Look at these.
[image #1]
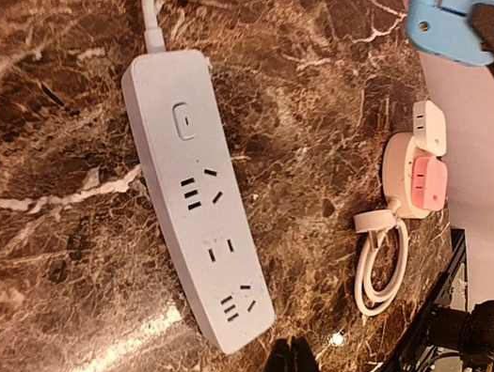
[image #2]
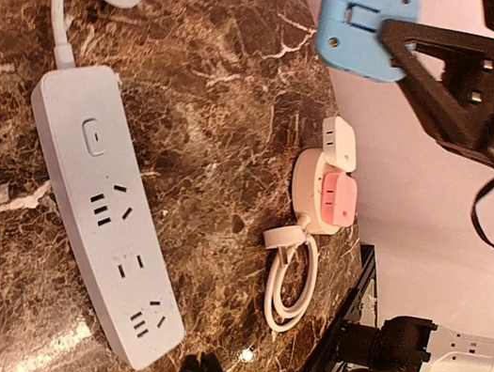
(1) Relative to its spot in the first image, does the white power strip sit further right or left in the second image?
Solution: left
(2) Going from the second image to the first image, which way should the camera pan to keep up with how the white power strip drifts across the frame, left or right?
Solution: right
